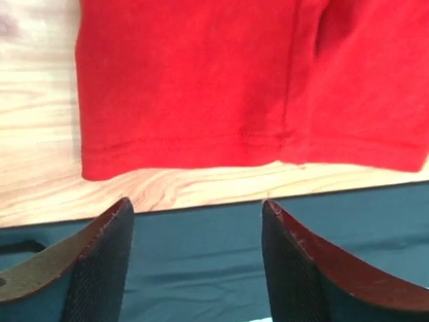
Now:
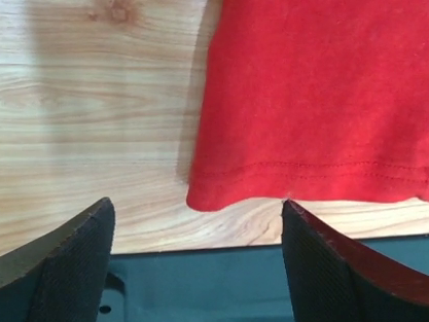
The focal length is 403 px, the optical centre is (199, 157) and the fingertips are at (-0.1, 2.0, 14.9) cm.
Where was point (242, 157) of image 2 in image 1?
[121, 135]
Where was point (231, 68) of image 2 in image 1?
[97, 64]
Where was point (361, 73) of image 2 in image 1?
[210, 61]
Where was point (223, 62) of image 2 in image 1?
[89, 60]
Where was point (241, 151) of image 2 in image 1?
[119, 130]
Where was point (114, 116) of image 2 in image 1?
[13, 109]
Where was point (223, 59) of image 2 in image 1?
[89, 57]
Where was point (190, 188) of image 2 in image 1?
[83, 163]
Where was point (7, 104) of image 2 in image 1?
out of view
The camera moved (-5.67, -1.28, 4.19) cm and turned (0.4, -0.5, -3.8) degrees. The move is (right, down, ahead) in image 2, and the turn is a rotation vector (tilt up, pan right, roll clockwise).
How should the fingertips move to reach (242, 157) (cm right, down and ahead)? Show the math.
Same point in image 1: (121, 135)
Lens distortion: small
Corrected for the turn = (121, 135) rotated by (-0.4, 0.5, 3.8) degrees = (126, 133)
Shift in x = 126 − 242 = -116 px
Pixels from centre = 126 − 199 = -73 px
Depth = (focal length × move right − pixels from centre × move ahead) / shift = (403 × (-5.67) − (-73) × 4.19) / (-116) = (-2285.01 − (-305.87)) / (-116) = -1979.14 / (-116) = 17.1 cm
Right of the camera = (x − centre x) × depth / focal length = (242 − 199) × 17.1 / 403 = 1.8 cm
Down from the camera = (y − centre y) × depth / focal length = (157 − 157) × 17.1 / 403 = 0.0 cm
From the fingertips = (right, down, depth) − fingertips = (1.8, 0.0, 17.1) − (-0.1, 2.0, 14.9) = (1.9, -2.0, 2.2) cm
Between the fingers? no
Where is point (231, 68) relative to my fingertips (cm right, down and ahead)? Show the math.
Same point in image 1: (97, 64)
Lens distortion: small
Corrected for the turn = (97, 64) rotated by (-0.4, 0.5, 3.8) degrees = (107, 61)
Shift in x = 107 − 231 = -124 px
Pixels from centre = 107 − 199 = -92 px
Depth = (focal length × move right − pixels from centre × move ahead) / shift = (403 × (-5.67) − (-92) × 4.19) / (-124) = (-2285.01 − (-385.48)) / (-124) = -1899.53 / (-124) = 15.3 cm
Right of the camera = (x − centre x) × depth / focal length = (231 − 199) × 15.3 / 403 = 1.2 cm
Down from the camera = (y − centre y) × depth / focal length = (68 − 157) × 15.3 / 403 = -3.4 cm
From the fingertips = (right, down, depth) − fingertips = (1.2, -3.4, 15.3) − (-0.1, 2.0, 14.9) = (1.3, -5.4, 0.4) cm
Between the fingers? no
